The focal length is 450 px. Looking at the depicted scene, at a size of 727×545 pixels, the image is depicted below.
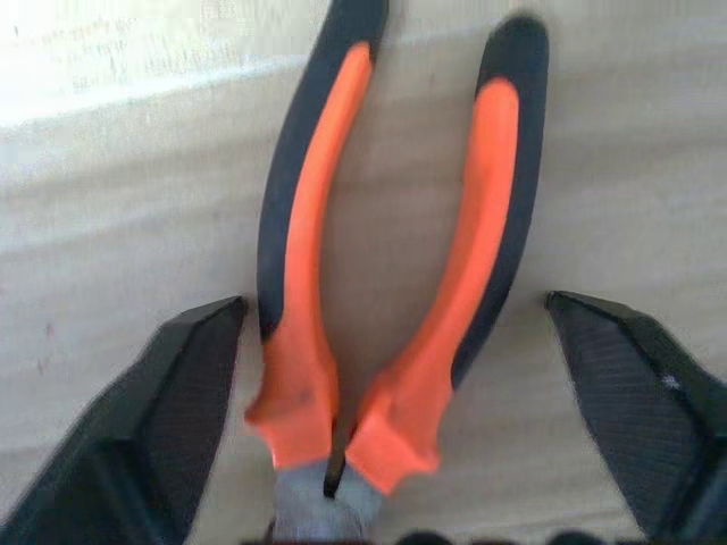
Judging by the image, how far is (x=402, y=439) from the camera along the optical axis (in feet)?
0.29

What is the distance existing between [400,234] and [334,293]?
0.02 m

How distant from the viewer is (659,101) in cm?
9.8

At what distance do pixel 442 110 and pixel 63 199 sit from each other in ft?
0.29

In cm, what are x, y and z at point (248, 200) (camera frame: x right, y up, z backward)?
(-2.5, 1.6, -10.1)

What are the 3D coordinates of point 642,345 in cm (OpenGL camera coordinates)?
(4.6, -1.2, -7.2)

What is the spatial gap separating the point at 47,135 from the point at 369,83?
2.85 inches

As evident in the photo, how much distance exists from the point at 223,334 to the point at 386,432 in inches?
1.48

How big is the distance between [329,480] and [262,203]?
6.2 cm

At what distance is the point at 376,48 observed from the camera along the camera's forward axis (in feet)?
0.30

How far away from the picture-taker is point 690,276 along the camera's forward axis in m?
0.10

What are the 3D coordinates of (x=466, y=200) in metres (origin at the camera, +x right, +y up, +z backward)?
(0.023, 0.015, -0.094)

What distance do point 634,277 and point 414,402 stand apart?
60 millimetres

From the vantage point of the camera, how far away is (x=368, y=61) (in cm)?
9.0

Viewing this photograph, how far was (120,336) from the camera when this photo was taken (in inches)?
4.15

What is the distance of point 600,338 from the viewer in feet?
0.27

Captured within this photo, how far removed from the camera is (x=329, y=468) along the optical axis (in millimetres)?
95

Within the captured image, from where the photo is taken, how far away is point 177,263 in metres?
0.10
